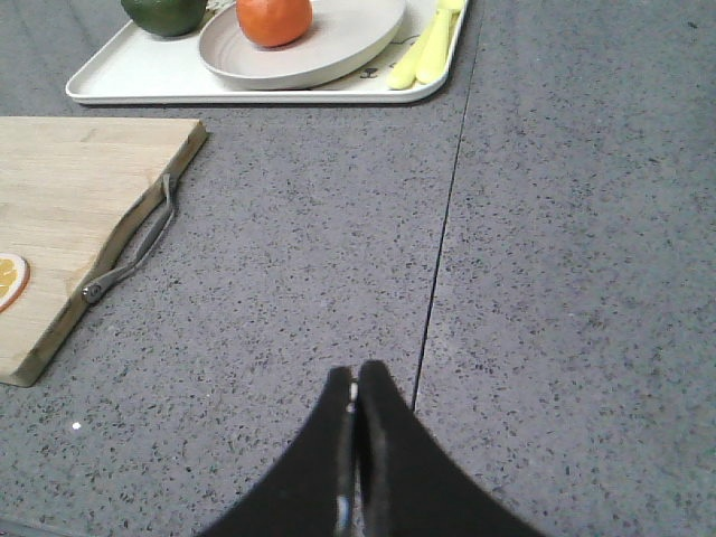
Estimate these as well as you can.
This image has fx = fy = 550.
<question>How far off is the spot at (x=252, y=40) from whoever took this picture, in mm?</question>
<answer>532 millimetres</answer>
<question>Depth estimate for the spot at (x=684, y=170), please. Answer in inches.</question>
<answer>14 inches</answer>
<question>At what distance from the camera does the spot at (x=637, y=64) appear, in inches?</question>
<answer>17 inches</answer>
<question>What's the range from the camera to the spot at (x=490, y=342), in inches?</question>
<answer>11 inches</answer>
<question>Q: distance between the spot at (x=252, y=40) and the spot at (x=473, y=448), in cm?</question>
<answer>43 centimetres</answer>
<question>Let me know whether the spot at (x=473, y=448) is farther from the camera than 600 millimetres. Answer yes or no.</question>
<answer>No</answer>
